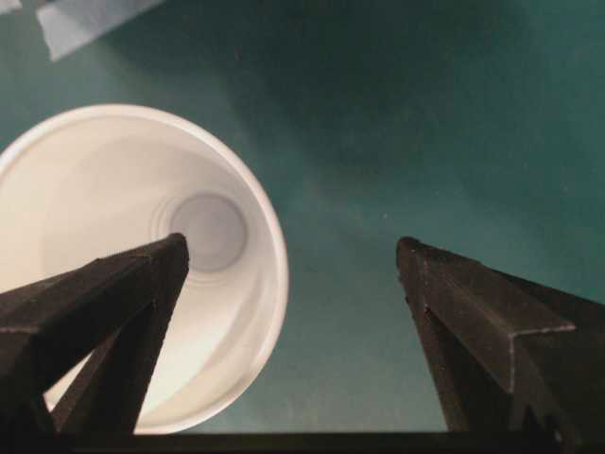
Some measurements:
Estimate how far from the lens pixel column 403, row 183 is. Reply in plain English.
About 19 cm from the camera.
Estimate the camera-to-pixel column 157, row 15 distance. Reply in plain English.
Maybe 18 cm.
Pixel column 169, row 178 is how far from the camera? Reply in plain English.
The camera is 18 cm from pixel column 169, row 178.
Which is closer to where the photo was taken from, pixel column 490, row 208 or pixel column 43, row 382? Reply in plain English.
pixel column 43, row 382
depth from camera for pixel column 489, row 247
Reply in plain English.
19 cm, roughly.
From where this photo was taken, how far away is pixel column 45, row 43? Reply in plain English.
Approximately 19 cm.
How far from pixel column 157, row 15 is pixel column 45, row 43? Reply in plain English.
I get 4 cm.
